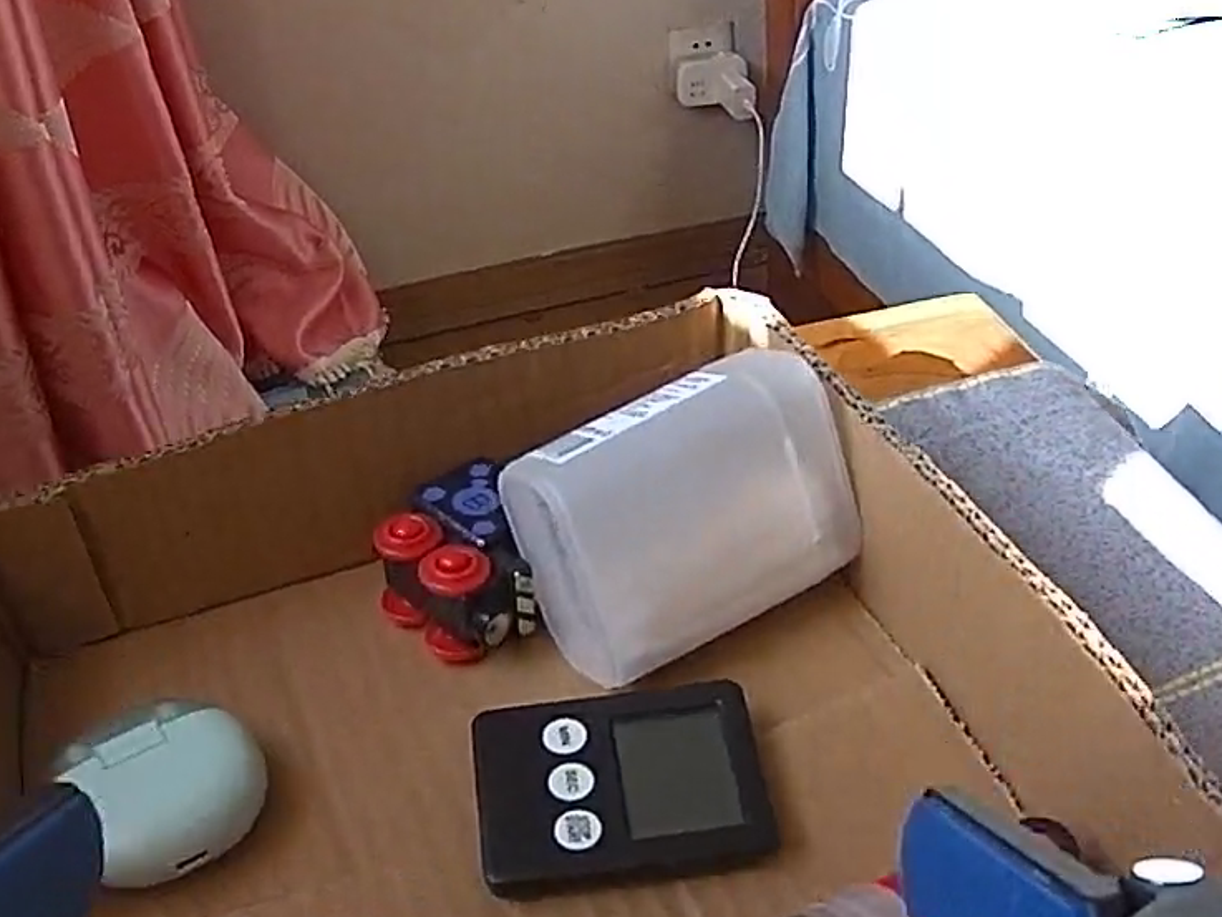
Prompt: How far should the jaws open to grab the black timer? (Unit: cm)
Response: 6.9

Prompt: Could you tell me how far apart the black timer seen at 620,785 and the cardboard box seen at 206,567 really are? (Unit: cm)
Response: 15.0

